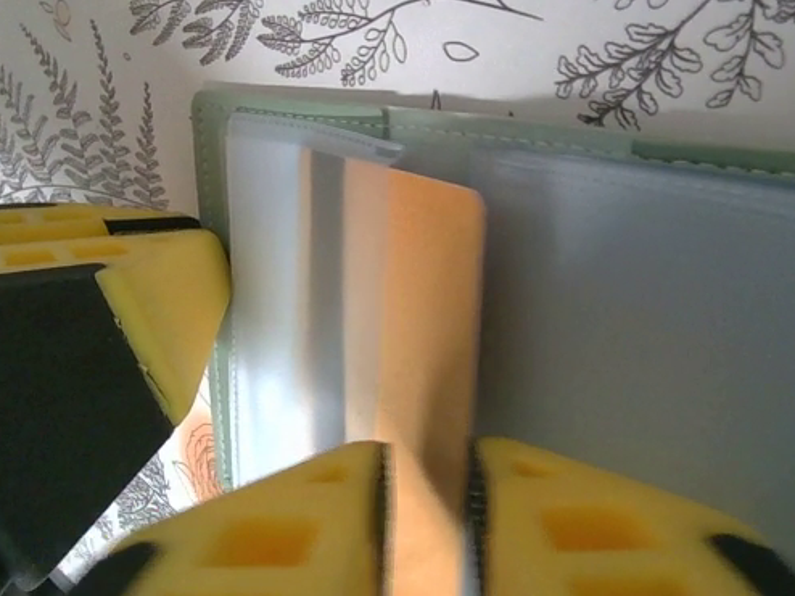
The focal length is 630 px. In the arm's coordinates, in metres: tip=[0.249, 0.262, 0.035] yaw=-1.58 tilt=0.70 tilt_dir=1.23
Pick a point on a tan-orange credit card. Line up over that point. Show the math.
Tan-orange credit card: at (414, 302)
Spot straight below the gripper: (456, 447)
Offset right in the picture ≈ -0.008 m
Offset up in the picture ≈ 0.022 m
Picture right, in the arm's axes = (cos(yaw), sin(yaw)) = (cos(-1.58), sin(-1.58)) = (-0.009, -1.000)
Picture up, in the arm's axes = (-sin(yaw), cos(yaw)) = (1.000, -0.009)
Move = offset right × picture right + offset up × picture up = -0.008 × (-0.009, -1.000) + 0.022 × (1.000, -0.009) = (0.022, 0.008) m
Goal = tip + move = (0.249, 0.262) + (0.022, 0.008) = (0.271, 0.270) m
Distance to move = √(0.022² + 0.008²) = 0.023 m
Already lined up (within 0.02 m)? 0.023 ≥ 0.02, so no
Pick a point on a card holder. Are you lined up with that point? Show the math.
Card holder: at (707, 326)
Spot straight below the gripper: (456, 447)
Offset right in the picture ≈ 0.032 m
Offset up in the picture ≈ 0.023 m
Picture right, in the arm's axes = (cos(yaw), sin(yaw)) = (cos(-1.58), sin(-1.58)) = (-0.009, -1.000)
Picture up, in the arm's axes = (-sin(yaw), cos(yaw)) = (1.000, -0.009)
Move = offset right × picture right + offset up × picture up = 0.032 × (-0.009, -1.000) + 0.023 × (1.000, -0.009) = (0.023, -0.032) m
Goal = tip + move = (0.249, 0.262) + (0.023, -0.032) = (0.272, 0.230) m
Distance to move = √(0.023² + (-0.032)²) = 0.039 m
Lined up (within 0.02 m)? 0.039 ≥ 0.02, so no
